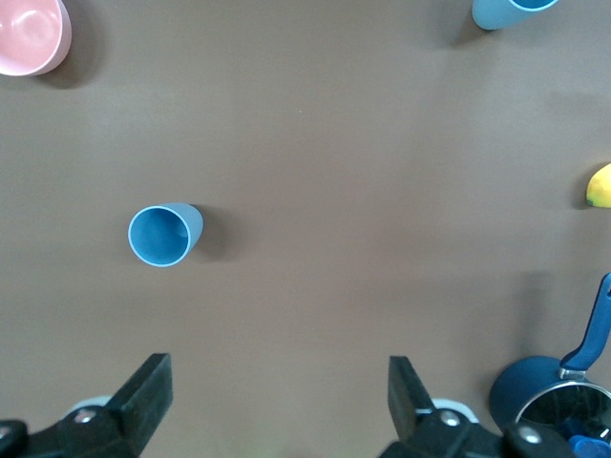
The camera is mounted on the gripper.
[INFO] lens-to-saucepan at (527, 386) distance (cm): 55.5
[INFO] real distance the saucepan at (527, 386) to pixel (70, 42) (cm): 83.0
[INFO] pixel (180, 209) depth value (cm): 50.4
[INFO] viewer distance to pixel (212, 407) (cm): 62.9
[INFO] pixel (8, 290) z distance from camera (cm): 58.5
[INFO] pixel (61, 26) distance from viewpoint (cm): 46.8
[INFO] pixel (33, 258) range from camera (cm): 57.5
